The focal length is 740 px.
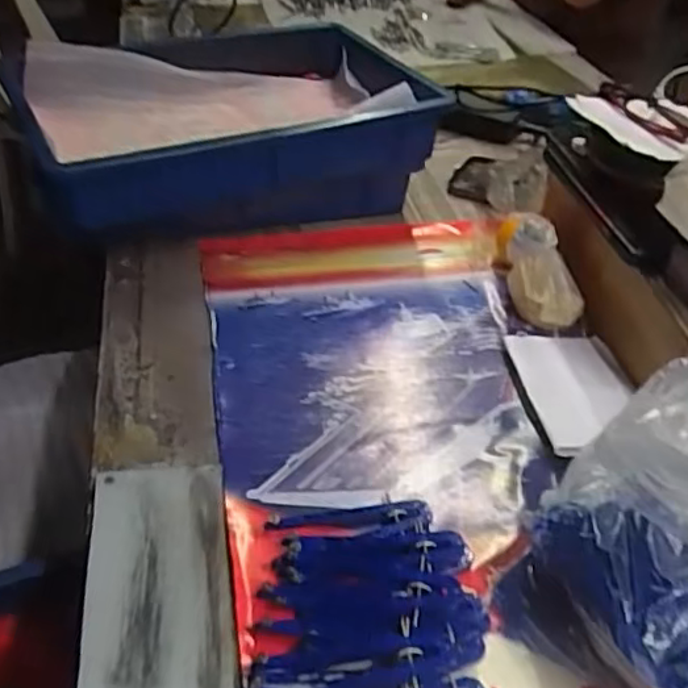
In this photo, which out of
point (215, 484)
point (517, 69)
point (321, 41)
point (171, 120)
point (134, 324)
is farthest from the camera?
point (517, 69)

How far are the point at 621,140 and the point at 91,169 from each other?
0.469m

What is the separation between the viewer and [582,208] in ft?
2.594

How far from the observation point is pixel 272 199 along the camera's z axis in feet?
2.797

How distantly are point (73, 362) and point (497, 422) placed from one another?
47.8 centimetres

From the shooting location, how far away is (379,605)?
1.551 feet

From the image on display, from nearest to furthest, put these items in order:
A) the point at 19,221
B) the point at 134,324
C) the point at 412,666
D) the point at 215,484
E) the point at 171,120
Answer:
the point at 412,666
the point at 215,484
the point at 134,324
the point at 171,120
the point at 19,221

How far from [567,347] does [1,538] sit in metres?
0.595

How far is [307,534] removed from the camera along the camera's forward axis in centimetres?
53.1

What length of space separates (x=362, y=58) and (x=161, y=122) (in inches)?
10.80

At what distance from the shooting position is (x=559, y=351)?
71.3 cm

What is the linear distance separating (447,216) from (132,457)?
1.682 ft

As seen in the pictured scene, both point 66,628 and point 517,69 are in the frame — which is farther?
point 517,69

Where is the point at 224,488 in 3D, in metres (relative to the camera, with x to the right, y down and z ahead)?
(-0.091, 0.110, 0.560)

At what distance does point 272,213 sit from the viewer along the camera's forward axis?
2.903 ft

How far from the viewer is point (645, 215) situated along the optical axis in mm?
655

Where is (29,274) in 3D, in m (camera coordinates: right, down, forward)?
(-0.885, -0.196, 2.064)

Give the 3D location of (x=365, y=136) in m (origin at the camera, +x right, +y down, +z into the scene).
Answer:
(0.022, -0.220, 0.779)

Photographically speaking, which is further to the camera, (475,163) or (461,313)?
(475,163)

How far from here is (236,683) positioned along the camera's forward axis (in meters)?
0.448

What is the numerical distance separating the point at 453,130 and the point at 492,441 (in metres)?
0.614

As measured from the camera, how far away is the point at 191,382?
0.661 metres

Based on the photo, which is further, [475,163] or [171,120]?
[475,163]
